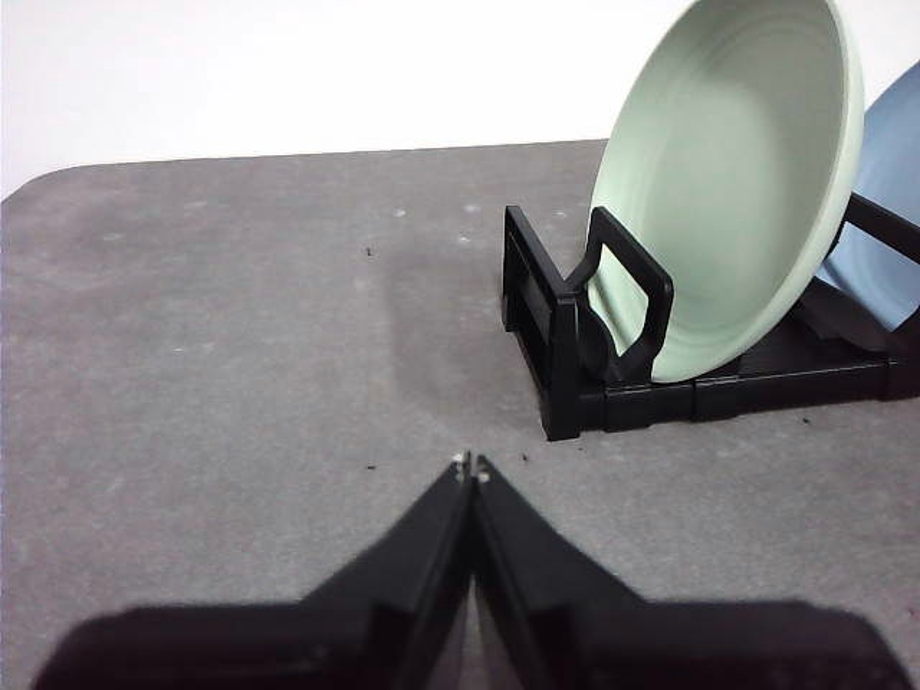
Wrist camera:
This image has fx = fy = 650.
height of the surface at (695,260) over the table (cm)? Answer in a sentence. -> Its height is 6.3 cm.
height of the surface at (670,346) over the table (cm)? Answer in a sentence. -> Its height is 3.5 cm.
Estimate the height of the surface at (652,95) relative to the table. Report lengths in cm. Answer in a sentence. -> It's 12.7 cm up.
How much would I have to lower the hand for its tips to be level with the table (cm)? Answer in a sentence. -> The tips are 11.8 cm up.
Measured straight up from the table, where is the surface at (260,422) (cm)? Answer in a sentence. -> It's 0.0 cm up.
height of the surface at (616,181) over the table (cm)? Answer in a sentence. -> It's 7.6 cm up.
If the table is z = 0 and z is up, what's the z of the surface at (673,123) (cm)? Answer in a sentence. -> It's 11.4 cm up.
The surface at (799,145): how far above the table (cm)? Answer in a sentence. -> Its height is 13.2 cm.
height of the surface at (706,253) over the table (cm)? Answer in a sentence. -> It's 6.9 cm up.
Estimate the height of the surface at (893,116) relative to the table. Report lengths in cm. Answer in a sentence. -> It's 10.8 cm up.
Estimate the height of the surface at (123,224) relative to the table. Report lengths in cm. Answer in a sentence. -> Its height is 0.0 cm.
